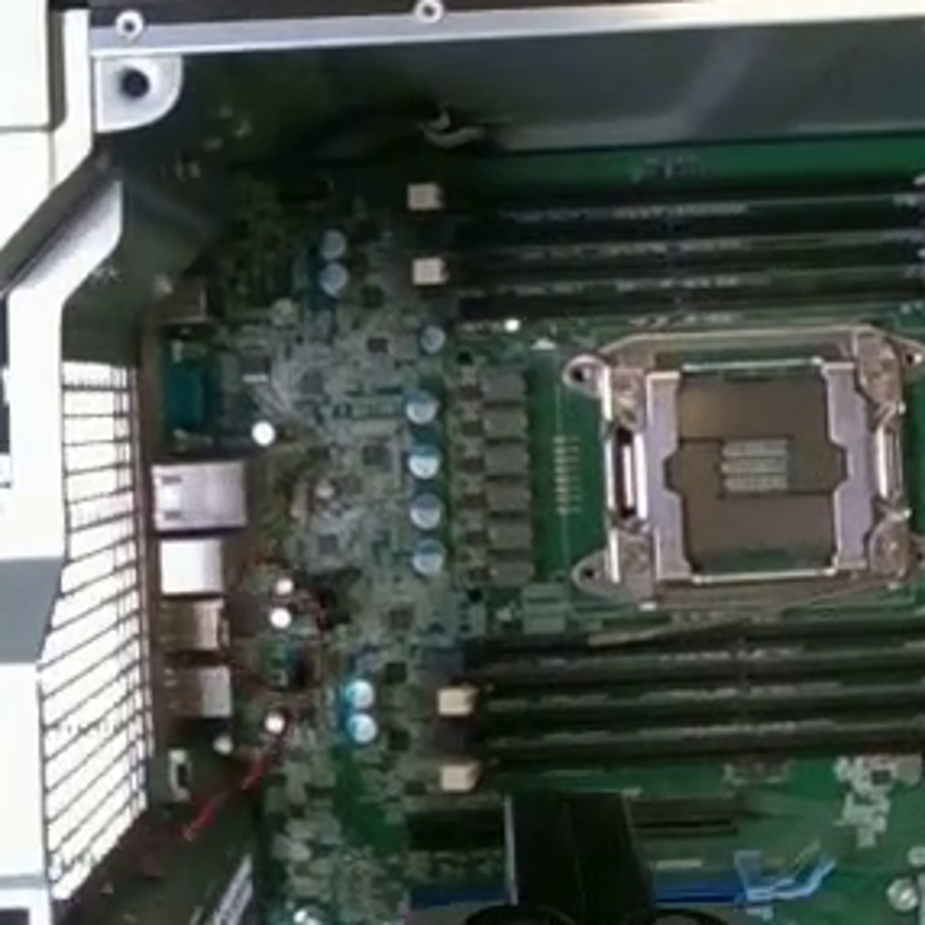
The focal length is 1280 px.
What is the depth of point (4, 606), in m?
0.217
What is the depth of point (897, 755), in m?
0.354
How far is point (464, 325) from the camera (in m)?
0.361
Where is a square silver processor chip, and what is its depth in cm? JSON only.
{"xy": [751, 441], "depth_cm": 35.7}
